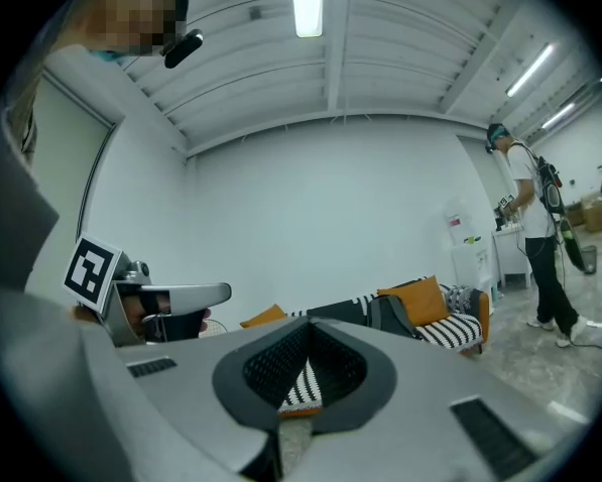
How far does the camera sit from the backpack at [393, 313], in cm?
About 90.5 cm.
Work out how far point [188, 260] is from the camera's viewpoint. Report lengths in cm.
About 155.4 cm.
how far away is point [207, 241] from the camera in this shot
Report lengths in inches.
About 61.7 in.
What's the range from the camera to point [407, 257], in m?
About 1.319 m.
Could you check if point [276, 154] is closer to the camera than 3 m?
Yes.
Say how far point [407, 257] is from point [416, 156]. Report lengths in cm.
About 130.4 cm.
